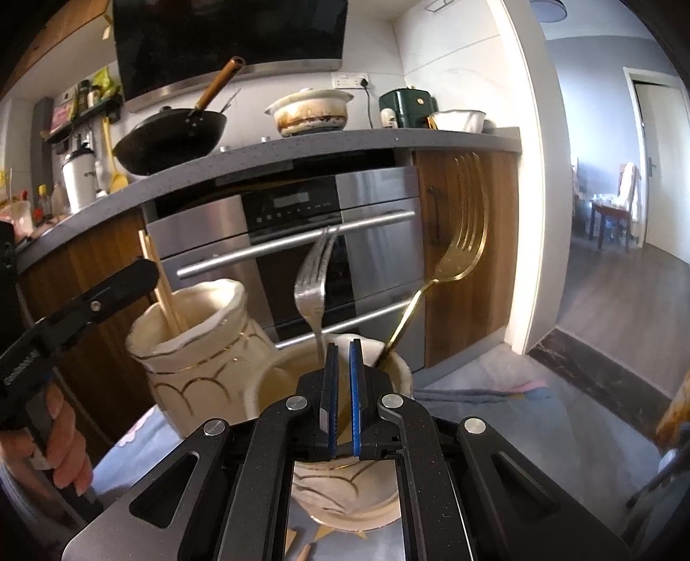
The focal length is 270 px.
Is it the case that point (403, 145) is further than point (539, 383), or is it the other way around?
point (403, 145)

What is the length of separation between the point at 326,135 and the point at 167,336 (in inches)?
17.35

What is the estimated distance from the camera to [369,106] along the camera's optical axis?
3.227 feet

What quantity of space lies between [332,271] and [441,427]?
0.511 metres

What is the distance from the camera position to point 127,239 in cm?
38.2

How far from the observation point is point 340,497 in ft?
0.300

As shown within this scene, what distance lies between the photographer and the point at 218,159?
38.8 centimetres

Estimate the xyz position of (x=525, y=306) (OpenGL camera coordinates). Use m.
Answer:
(0.672, -0.080, -0.824)

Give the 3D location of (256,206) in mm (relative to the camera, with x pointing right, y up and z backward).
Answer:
(-170, 150, -471)

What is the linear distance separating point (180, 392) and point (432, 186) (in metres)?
0.639

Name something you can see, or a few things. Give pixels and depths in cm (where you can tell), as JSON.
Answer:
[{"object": "gold fork", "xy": [457, 259]}, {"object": "blue cloth", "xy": [496, 410], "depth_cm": 18.8}, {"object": "steel oven", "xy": [298, 257]}, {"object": "wok", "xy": [173, 138], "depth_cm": 47.8}, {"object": "silver fork", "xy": [313, 285], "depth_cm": 15.1}]

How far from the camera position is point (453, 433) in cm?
6.7

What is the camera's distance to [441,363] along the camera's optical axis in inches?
32.88

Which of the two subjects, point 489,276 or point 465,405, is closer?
point 465,405

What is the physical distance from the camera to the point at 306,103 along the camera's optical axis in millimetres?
606

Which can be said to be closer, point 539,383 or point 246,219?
point 539,383

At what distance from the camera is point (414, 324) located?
28.12 inches

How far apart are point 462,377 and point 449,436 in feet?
3.051
